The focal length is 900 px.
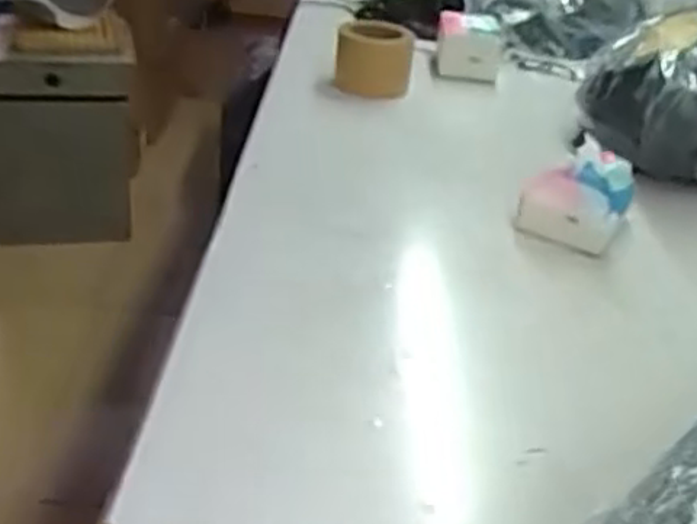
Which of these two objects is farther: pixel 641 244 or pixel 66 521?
pixel 66 521

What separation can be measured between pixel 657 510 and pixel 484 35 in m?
1.035

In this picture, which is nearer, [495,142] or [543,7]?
[495,142]

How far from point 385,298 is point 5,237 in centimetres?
175.4

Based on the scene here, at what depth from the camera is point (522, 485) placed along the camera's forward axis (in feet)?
1.954

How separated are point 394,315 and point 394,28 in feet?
2.077

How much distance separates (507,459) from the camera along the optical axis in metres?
0.612

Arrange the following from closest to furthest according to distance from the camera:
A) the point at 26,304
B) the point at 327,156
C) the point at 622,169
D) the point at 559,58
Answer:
the point at 622,169
the point at 327,156
the point at 559,58
the point at 26,304

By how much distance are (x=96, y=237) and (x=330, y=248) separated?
1.571 metres

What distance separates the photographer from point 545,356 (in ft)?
2.368

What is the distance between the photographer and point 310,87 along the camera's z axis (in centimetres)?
123.7

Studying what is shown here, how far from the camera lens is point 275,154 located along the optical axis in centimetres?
105.8

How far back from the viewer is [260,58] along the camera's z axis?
2.514 meters

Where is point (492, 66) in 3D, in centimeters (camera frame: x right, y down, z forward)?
(21.8, -29.5, 133.7)

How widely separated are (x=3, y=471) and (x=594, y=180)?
1239 mm

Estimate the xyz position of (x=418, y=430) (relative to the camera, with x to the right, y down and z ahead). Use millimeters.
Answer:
(50, 119, 629)

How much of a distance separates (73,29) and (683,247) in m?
1.644

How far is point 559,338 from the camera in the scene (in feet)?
2.462

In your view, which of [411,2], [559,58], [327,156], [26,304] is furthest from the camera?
[26,304]

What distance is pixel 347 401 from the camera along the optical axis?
636mm

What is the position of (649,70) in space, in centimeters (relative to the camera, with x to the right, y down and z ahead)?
(34.1, -21.7, 99.8)

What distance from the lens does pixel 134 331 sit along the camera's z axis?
6.878 ft

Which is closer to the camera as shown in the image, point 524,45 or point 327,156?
point 327,156
